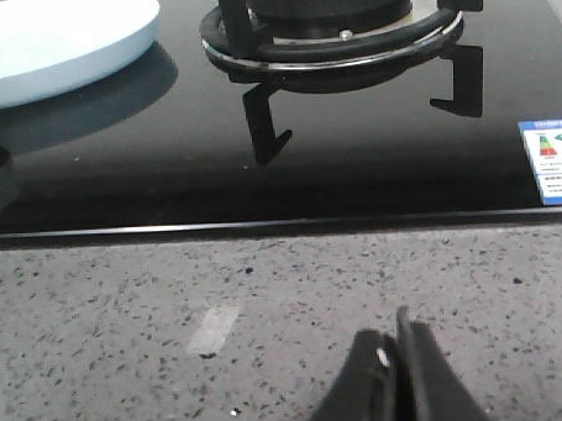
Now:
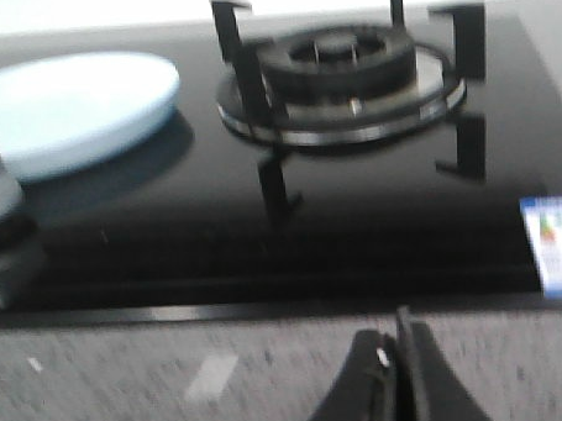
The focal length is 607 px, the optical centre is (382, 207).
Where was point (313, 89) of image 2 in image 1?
[301, 20]
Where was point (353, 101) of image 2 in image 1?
[344, 34]
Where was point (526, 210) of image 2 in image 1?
[526, 132]
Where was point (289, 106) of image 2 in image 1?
[276, 38]
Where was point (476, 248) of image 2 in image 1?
[471, 165]
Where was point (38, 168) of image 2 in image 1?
[9, 97]
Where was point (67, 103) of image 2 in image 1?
[45, 41]
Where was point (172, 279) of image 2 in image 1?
[148, 199]
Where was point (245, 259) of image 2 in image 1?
[226, 180]
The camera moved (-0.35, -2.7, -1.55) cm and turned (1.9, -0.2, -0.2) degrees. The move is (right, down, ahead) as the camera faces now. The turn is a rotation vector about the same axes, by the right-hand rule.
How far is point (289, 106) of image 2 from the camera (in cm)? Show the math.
Match in image 1: (276, 38)
Lens distortion: small
Corrected for the turn = (276, 38) rotated by (-1.9, 0.2, 0.2) degrees = (280, 59)
Shift in y = 59 - 106 = -47 px
Pixels from centre = 59 - 207 = -148 px
Depth = (focal length · move down - pixels from centre · move ahead) / shift = (607 · (-2.7) - (-148) · (-1.55)) / (-47) = (-1638.9 - 229.4) / (-47) = -1868.3 / (-47) = 39.8 cm
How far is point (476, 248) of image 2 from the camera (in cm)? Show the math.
Match in image 1: (471, 165)
Lens distortion: small
Corrected for the turn = (471, 165) rotated by (-1.9, 0.2, 0.2) degrees = (473, 185)
Shift in y = 185 - 248 = -63 px
Pixels from centre = 185 - 207 = -22 px
Depth = (focal length · move down - pixels from centre · move ahead) / shift = (607 · (-2.7) - (-22) · (-1.55)) / (-63) = (-1638.9 - 34.1) / (-63) = -1673 / (-63) = 26.6 cm
